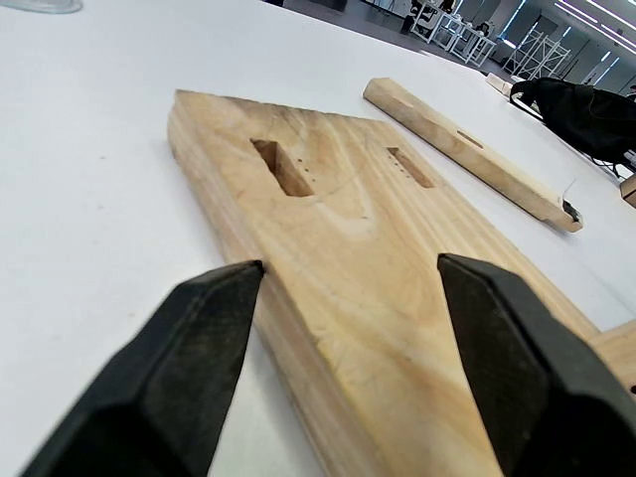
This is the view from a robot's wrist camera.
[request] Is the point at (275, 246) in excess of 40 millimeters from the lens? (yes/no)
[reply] yes
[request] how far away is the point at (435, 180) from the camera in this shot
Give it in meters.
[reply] 0.202 meters
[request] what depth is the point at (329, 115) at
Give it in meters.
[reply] 0.198 meters
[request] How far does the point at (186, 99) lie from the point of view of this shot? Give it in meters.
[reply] 0.138 meters
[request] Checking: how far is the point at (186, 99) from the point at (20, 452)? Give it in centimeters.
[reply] 13.7 centimeters
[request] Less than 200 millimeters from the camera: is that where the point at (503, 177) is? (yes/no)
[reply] no
